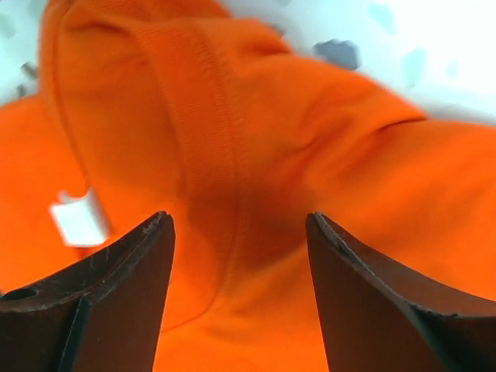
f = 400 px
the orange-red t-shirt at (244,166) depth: 0.157 m
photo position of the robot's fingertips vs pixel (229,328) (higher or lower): higher
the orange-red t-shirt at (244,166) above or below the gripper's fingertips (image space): above
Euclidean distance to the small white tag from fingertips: 0.068 m
